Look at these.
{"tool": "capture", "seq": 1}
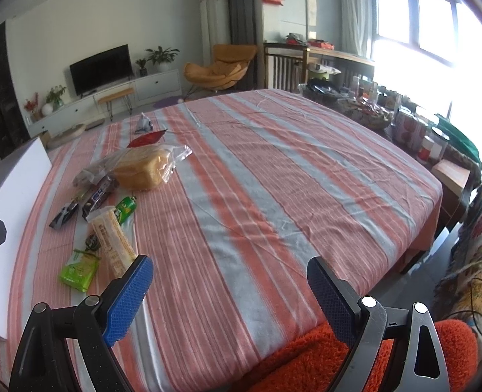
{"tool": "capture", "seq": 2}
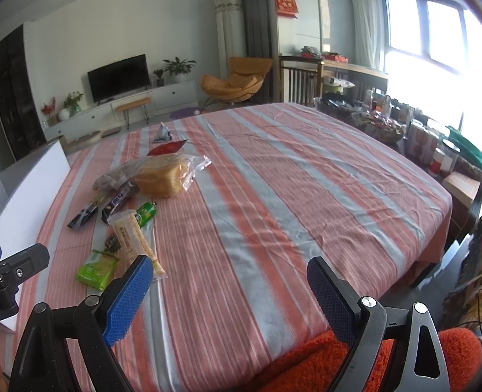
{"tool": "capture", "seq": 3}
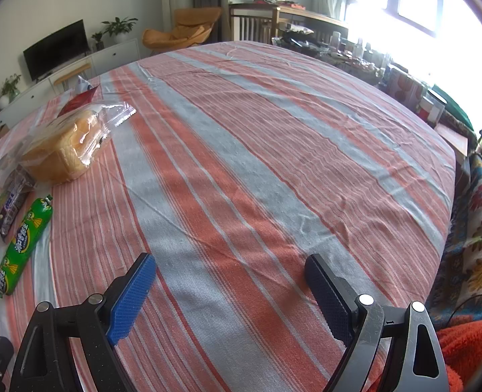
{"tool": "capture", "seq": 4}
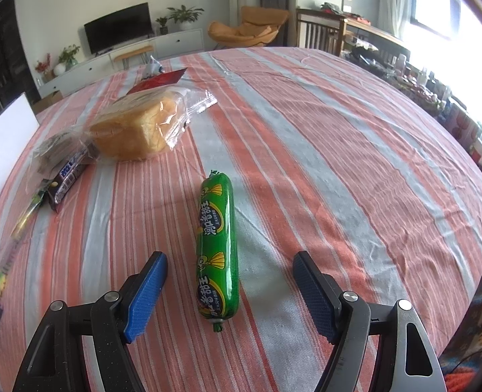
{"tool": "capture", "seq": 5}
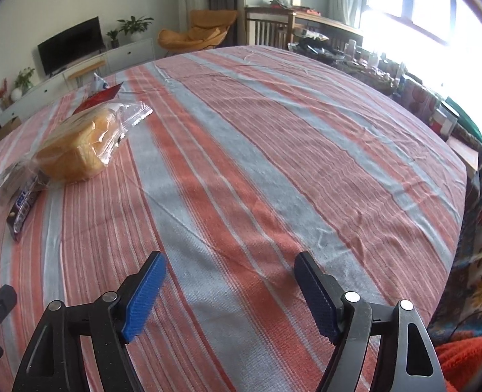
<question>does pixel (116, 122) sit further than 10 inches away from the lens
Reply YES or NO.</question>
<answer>NO</answer>
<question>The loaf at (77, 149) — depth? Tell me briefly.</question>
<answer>The loaf at (77, 149) is at a depth of 5.2 inches.</answer>
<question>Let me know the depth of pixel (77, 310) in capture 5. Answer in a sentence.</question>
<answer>The distance from the camera to pixel (77, 310) in capture 5 comes out to 2.2 inches.</answer>
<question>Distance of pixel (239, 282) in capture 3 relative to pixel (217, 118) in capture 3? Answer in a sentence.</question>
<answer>Measured in 3D, the distance from pixel (217, 118) in capture 3 to pixel (239, 282) in capture 3 is 6.8 inches.</answer>
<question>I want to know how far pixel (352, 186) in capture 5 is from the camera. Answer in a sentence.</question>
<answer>From the look of it, pixel (352, 186) in capture 5 is 6.5 inches from the camera.</answer>
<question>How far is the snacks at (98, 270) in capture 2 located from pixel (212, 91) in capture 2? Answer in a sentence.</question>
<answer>Taking depth into account, the snacks at (98, 270) in capture 2 and pixel (212, 91) in capture 2 are 81.6 inches apart.</answer>
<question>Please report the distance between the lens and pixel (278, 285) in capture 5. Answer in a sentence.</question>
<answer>The z-distance from the camera to pixel (278, 285) in capture 5 is 4.4 inches.</answer>
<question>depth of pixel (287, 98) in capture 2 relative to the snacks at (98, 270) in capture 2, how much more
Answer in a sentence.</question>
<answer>Pixel (287, 98) in capture 2 sits deeper in the scene than the snacks at (98, 270) in capture 2, by 84.7 inches.</answer>
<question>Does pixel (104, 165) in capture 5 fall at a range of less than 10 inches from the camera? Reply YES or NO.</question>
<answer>YES</answer>
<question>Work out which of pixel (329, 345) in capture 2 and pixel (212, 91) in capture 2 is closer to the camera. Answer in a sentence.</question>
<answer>From the camera's viewpoint, the closer of pixel (329, 345) in capture 2 and pixel (212, 91) in capture 2 is pixel (329, 345) in capture 2.</answer>
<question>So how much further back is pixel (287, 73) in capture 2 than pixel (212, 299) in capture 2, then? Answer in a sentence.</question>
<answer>The additional distance from the camera to pixel (287, 73) in capture 2, beyond pixel (212, 299) in capture 2, is 76.8 inches.</answer>
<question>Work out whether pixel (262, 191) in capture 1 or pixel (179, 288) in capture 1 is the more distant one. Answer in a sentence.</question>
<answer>Comparing pixel (179, 288) in capture 1 and pixel (262, 191) in capture 1, the more distant object is pixel (262, 191) in capture 1.</answer>
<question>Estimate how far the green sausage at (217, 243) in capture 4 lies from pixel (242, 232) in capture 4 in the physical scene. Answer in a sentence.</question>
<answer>The direct distance between pixel (242, 232) in capture 4 and the green sausage at (217, 243) in capture 4 works out to 1.2 inches.</answer>
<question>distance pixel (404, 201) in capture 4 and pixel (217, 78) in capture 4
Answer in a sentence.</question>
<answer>The Euclidean distance from pixel (404, 201) in capture 4 to pixel (217, 78) in capture 4 measures 12.8 inches.</answer>
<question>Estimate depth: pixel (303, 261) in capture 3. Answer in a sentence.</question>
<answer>Pixel (303, 261) in capture 3 lies at roughly 4.7 inches from the camera.</answer>
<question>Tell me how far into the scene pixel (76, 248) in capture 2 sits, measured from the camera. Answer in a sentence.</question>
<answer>From the look of it, pixel (76, 248) in capture 2 is 9.4 inches from the camera.</answer>
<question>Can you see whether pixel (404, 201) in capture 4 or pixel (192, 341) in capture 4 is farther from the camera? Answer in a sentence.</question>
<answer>Of pixel (404, 201) in capture 4 and pixel (192, 341) in capture 4, the more remote from the camera is pixel (404, 201) in capture 4.</answer>
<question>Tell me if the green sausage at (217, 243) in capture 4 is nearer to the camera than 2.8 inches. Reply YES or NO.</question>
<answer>NO</answer>
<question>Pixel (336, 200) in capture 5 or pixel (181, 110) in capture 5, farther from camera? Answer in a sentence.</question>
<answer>For pixel (336, 200) in capture 5 versus pixel (181, 110) in capture 5, the deeper object is pixel (181, 110) in capture 5.</answer>
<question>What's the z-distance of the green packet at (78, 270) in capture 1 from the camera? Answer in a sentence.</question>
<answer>The distance from the camera to the green packet at (78, 270) in capture 1 is 7.1 inches.</answer>
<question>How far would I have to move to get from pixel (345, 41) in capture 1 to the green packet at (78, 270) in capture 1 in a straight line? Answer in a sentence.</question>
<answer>Taking depth into account, pixel (345, 41) in capture 1 and the green packet at (78, 270) in capture 1 are 146.5 inches apart.</answer>
